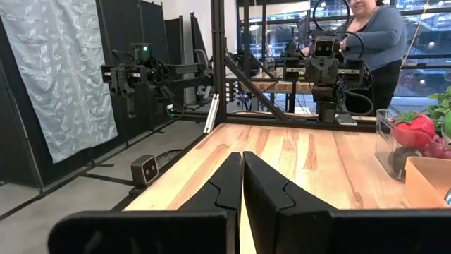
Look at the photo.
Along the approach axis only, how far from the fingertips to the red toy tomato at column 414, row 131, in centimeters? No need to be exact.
Something like 28 cm.
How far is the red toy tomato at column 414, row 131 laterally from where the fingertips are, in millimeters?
326 mm to the right, approximately.
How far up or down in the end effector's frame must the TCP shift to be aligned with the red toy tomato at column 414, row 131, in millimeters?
Move 96 mm down.
